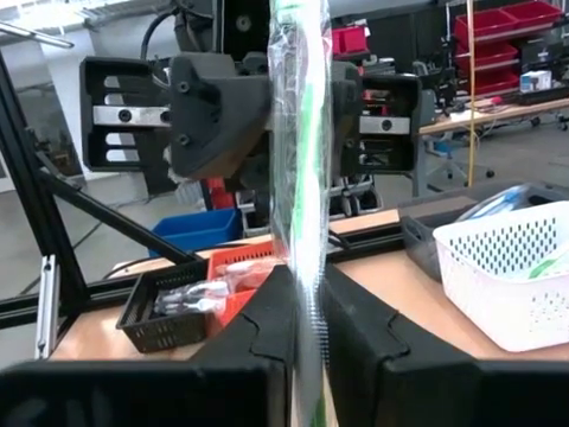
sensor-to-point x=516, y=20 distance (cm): 362
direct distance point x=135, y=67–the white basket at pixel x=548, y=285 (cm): 37
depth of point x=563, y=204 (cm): 49
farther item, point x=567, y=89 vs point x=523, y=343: point x=567, y=89
